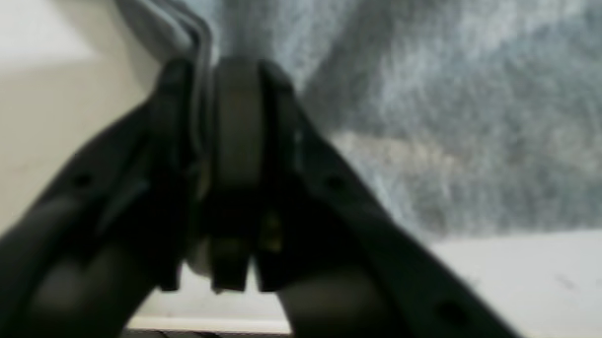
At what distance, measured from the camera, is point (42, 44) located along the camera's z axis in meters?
0.117

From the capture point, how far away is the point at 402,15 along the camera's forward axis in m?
0.123

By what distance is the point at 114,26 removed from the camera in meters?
0.116

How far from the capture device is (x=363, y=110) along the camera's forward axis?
0.407ft

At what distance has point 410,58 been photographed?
0.124 m

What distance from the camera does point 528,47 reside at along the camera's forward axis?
0.431 feet

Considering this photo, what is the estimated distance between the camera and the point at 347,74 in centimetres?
12.3

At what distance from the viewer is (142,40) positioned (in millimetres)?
115
